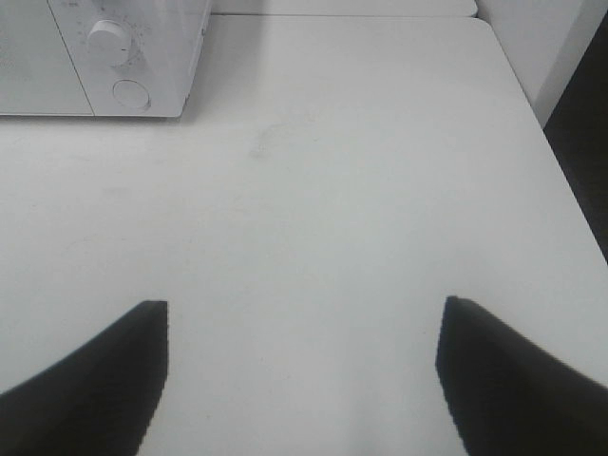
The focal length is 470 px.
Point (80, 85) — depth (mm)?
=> 480
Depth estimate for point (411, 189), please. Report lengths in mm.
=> 468
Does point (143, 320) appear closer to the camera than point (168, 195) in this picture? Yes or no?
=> yes
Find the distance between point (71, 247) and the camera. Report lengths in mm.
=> 420
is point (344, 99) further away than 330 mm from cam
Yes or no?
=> yes
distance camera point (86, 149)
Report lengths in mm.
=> 500
